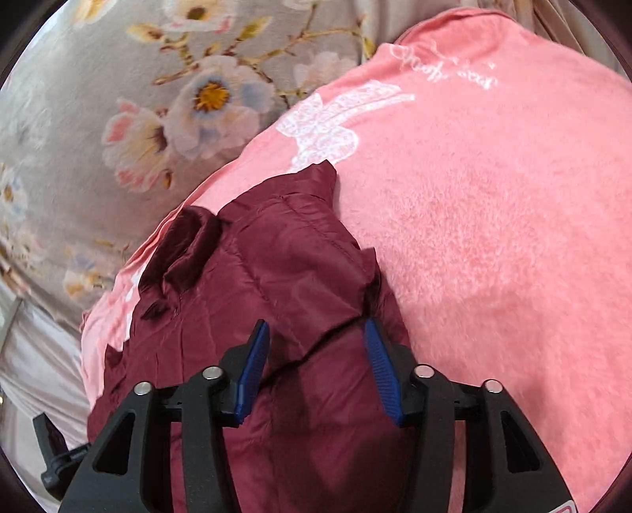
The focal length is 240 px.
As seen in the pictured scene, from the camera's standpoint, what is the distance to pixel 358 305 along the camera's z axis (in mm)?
119

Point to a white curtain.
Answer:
(28, 375)

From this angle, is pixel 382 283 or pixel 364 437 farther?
pixel 382 283

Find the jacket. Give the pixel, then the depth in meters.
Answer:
(268, 277), 0.161 meters

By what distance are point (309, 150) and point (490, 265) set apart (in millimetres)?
271

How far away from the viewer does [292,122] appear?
15.29 inches

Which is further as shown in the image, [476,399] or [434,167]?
[434,167]

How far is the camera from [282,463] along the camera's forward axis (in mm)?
94

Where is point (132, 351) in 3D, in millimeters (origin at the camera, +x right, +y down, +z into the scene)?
(-334, 157, 327)

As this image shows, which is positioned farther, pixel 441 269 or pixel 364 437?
pixel 441 269

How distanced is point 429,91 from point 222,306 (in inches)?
13.25

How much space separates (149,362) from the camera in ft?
0.837

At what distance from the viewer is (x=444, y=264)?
0.124 metres

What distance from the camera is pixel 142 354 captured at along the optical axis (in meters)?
0.286

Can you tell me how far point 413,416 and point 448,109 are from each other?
268 mm

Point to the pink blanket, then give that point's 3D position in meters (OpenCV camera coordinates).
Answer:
(494, 236), at (0.099, -0.016, 0.111)

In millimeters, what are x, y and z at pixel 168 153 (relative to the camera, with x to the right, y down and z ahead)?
(-295, -221, 381)

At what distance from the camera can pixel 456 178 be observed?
0.480ft

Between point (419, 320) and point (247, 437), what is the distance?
4.70 inches

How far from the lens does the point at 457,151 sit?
158 millimetres
